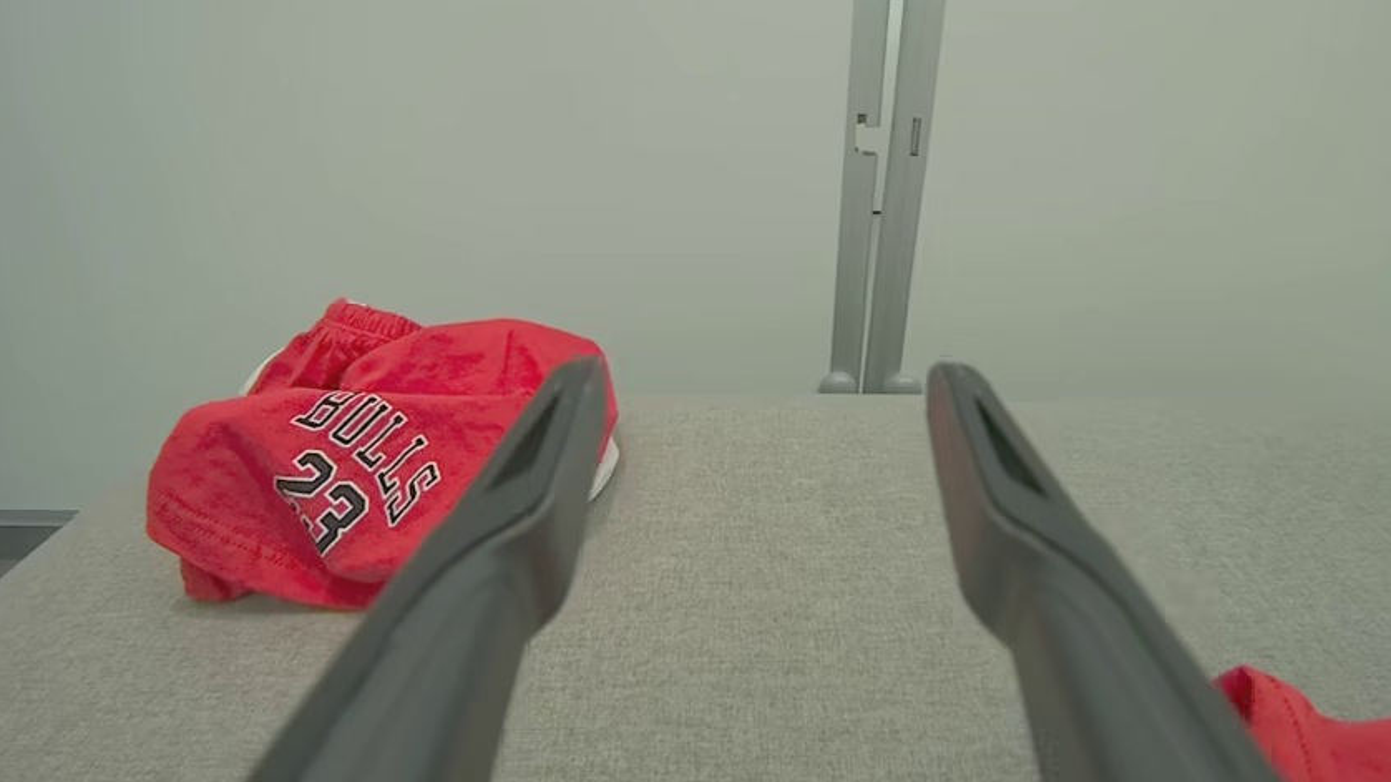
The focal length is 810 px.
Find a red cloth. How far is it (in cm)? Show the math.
Position in the image: (316, 472)
Edges: (196, 596), (446, 326)
Size in the image = √((446 − 196)² + (596 − 326)²) = 368 px
Real size ≈ 15.1 cm
Depth = focal length × real size ÷ size in the image = 810 × 15.1 ÷ 368 = 33.2 cm
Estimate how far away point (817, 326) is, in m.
0.84
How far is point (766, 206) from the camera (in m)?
0.79
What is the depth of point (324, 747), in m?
0.06
